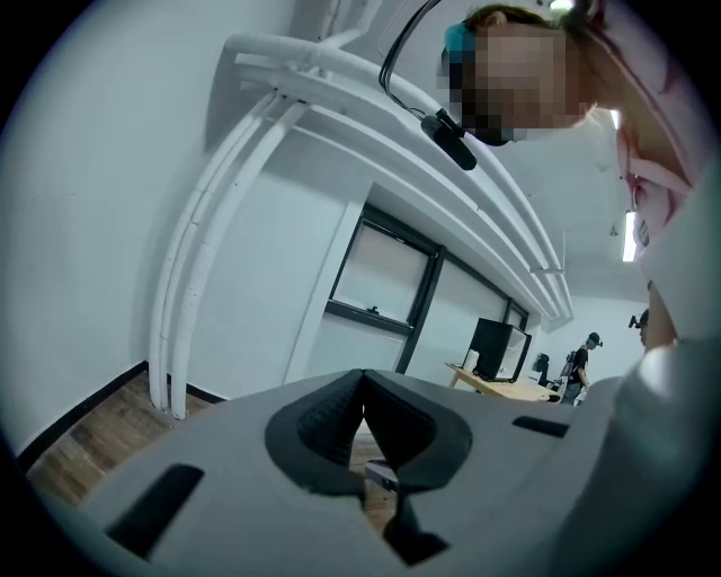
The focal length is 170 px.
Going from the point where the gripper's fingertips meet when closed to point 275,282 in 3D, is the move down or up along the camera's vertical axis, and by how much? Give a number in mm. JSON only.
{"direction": "up", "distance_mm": 78}

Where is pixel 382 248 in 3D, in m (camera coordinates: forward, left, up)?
(1.425, -0.201, 0.327)

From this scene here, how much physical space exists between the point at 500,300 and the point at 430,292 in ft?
4.830

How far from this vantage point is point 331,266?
0.989m

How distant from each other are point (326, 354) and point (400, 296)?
814mm

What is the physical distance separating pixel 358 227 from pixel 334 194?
1.294 ft

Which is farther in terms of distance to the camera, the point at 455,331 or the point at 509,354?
the point at 455,331

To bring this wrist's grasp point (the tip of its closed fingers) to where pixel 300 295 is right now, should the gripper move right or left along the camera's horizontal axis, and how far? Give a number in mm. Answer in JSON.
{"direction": "left", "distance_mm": 343}

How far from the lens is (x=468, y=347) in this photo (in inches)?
72.56

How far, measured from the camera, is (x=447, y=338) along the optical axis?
1.706 metres

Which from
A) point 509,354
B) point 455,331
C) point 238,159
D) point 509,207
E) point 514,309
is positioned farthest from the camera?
point 514,309

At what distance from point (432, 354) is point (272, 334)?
1.533 metres

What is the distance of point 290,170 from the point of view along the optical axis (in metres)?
0.873

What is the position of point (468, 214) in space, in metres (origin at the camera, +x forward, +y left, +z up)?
(1.253, -0.935, 0.619)

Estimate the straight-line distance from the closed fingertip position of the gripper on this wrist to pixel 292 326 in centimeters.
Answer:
93.2

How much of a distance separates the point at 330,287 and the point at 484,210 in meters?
1.274

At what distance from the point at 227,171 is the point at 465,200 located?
1.556m

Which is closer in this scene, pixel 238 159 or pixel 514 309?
pixel 238 159

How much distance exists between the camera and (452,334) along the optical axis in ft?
5.657

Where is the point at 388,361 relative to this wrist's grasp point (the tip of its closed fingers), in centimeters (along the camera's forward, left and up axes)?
(138.5, -26.2, -63.8)

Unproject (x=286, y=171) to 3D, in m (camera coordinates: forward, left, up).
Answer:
(0.867, 0.434, 0.692)

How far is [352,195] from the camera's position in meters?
1.000

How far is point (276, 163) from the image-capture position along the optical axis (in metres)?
0.841

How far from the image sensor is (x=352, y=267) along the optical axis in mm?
1360

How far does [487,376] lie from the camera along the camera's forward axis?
3.517 feet

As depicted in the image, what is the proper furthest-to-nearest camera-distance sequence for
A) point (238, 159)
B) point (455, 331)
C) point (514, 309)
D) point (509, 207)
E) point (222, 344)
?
1. point (514, 309)
2. point (455, 331)
3. point (509, 207)
4. point (222, 344)
5. point (238, 159)

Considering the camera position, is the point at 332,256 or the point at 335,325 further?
the point at 335,325
